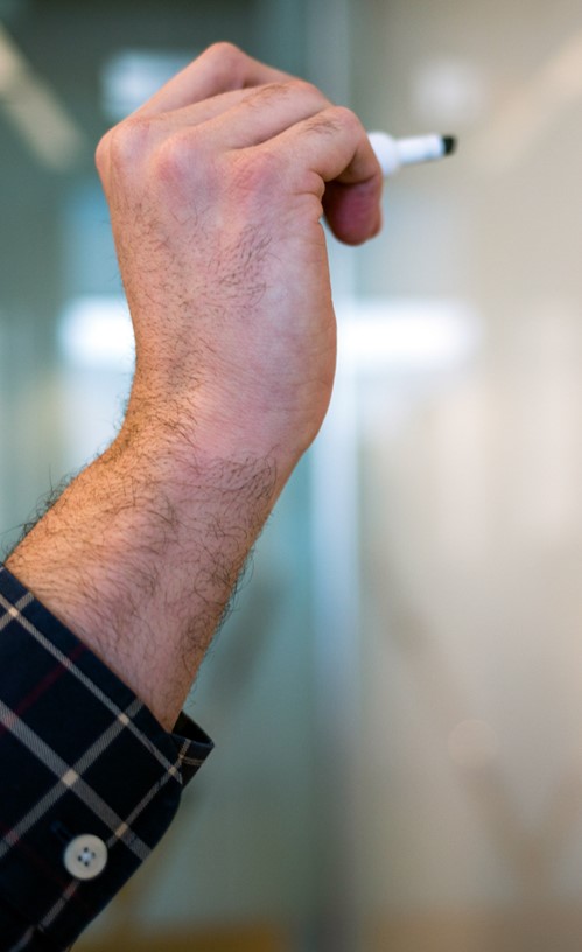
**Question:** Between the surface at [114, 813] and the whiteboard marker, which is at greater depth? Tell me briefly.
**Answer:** Farther: the whiteboard marker

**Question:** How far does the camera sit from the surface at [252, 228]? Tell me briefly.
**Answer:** I'd say 18.5 in.

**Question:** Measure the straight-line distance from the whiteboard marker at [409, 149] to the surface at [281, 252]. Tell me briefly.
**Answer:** roughly 5.0 in

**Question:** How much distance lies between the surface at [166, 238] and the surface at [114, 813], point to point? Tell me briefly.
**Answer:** The distance is about 7.8 in.

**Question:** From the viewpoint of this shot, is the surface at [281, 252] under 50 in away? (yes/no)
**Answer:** yes

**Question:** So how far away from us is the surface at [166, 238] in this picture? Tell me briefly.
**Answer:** 18.9 in from the camera.

